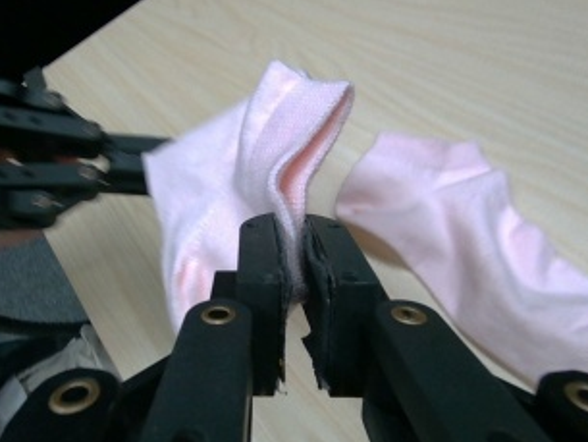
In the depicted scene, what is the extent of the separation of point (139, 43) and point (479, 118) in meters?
0.330

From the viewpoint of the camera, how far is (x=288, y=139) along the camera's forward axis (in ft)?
0.421

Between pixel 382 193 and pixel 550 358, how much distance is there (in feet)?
0.387

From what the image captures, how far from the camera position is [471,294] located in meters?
0.226

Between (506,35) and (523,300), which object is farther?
(506,35)

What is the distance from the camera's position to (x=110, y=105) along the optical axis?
1.227 feet

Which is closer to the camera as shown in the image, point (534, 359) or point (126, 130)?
point (534, 359)

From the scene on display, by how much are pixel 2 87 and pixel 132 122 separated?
183 mm

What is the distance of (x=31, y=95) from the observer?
180mm

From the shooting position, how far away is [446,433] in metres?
0.051

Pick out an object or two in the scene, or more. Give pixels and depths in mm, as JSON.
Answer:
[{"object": "pink sock", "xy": [236, 190], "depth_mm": 156}]

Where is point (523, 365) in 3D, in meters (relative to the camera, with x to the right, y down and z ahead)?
(0.106, 0.067, 0.204)

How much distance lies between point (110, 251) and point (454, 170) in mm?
231

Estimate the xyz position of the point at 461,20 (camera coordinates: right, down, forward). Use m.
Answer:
(0.128, -0.155, 0.337)

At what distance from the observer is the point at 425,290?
0.761 feet

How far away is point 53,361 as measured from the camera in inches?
11.61

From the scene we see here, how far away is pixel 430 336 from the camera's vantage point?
68 millimetres

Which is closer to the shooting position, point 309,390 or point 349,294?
point 349,294
